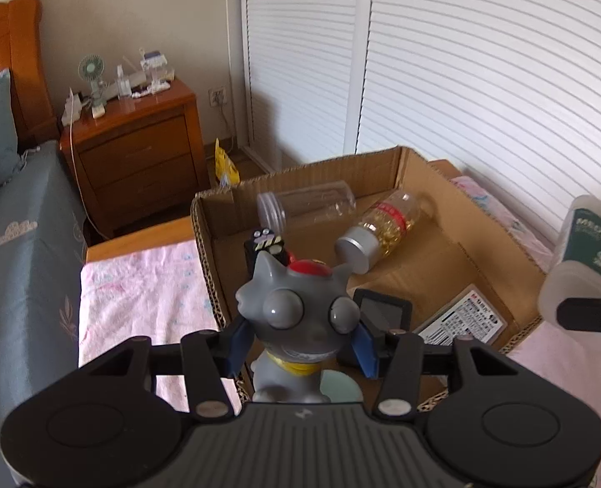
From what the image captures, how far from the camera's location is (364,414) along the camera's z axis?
5.7cm

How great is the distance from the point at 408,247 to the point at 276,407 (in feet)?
0.895

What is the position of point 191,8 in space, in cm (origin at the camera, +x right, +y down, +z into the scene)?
(-45.1, -96.5, 94.7)

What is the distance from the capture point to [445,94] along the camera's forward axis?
500 millimetres

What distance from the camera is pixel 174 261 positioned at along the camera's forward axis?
1.028ft

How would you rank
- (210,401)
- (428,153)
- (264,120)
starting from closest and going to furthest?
(210,401)
(428,153)
(264,120)

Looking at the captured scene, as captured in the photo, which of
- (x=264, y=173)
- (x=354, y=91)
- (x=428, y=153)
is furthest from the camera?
(x=264, y=173)

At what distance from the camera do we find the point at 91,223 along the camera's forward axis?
2.925 feet

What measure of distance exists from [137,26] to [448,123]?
117.5cm

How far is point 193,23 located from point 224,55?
0.223 m

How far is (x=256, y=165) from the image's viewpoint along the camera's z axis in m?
1.435

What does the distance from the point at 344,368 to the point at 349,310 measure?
0.375 ft

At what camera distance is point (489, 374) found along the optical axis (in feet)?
0.250

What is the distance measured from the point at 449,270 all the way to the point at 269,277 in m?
0.220

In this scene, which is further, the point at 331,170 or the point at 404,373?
the point at 331,170

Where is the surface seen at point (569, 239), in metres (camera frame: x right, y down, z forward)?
(0.141, -0.002, 0.117)

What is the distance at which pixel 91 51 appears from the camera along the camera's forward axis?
2.691 feet

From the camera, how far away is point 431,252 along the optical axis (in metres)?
0.301

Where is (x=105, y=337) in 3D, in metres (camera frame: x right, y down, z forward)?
(-0.187, 0.089, 0.246)

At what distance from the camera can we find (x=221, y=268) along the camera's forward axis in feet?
0.959

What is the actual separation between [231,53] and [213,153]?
51.0 cm

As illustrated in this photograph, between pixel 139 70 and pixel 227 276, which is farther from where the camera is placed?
pixel 139 70

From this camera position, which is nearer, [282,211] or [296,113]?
[282,211]
